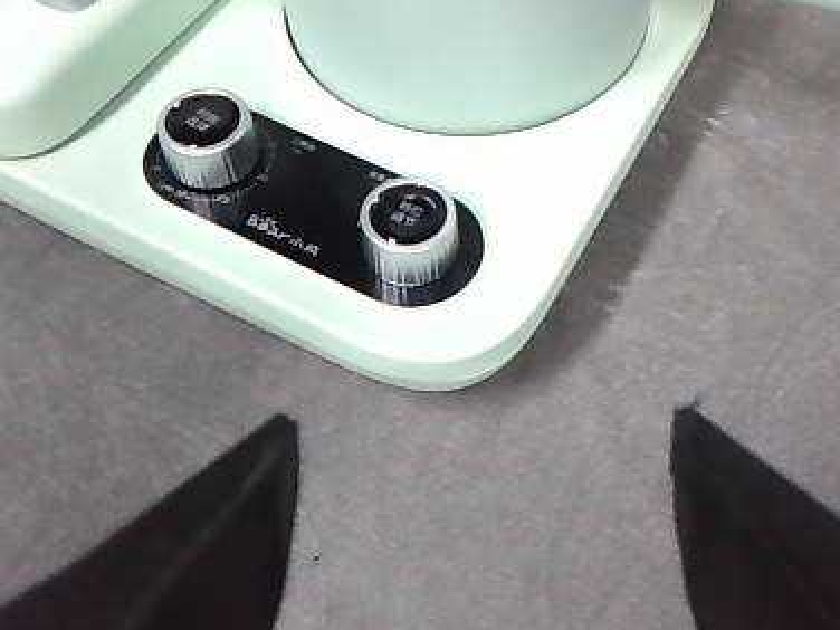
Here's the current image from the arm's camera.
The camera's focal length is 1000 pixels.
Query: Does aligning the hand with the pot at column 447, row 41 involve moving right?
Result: nope
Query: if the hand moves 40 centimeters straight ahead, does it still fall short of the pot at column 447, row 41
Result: nope
